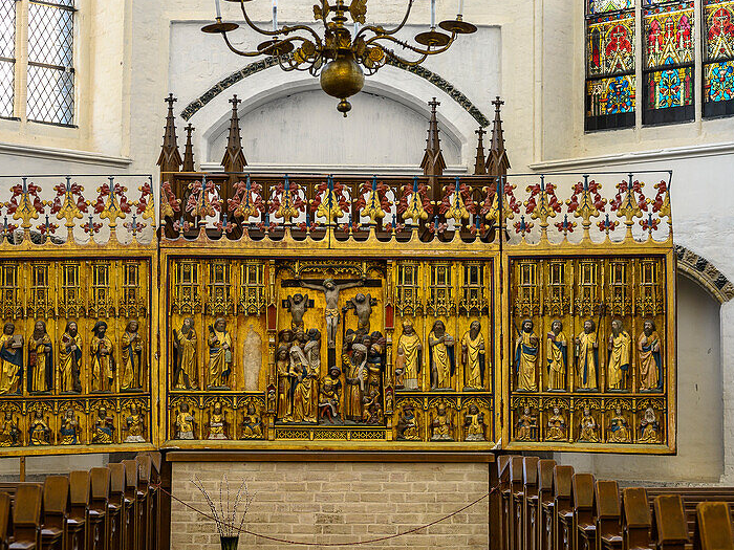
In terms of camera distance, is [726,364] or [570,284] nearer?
[570,284]

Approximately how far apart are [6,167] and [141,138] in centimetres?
186

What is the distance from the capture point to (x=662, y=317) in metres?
12.1

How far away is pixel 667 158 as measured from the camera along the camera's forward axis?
1544cm

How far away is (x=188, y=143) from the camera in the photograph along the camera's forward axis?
14.9 metres

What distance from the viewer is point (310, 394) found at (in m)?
12.3

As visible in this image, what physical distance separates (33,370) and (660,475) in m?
8.20

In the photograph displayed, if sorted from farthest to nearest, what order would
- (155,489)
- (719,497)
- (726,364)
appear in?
(726,364), (155,489), (719,497)

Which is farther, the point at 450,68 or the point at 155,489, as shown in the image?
the point at 450,68

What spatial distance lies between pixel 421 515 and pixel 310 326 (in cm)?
224

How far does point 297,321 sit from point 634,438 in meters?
3.63

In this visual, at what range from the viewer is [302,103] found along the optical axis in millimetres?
17094

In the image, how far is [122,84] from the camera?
16.2 meters

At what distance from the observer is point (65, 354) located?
477 inches

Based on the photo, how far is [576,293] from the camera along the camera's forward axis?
1227 cm

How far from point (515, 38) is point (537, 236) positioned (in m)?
2.92

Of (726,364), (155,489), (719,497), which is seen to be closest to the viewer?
(719,497)

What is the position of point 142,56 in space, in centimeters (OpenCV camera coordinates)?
(-308, -300, 1634)

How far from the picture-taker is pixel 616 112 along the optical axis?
54.7 feet

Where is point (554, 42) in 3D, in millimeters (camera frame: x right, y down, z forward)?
(2622, -3261, 16763)

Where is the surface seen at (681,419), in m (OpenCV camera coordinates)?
(4.08, 1.88, 15.60)

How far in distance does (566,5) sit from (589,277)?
19.8 feet

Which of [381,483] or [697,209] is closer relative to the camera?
[381,483]
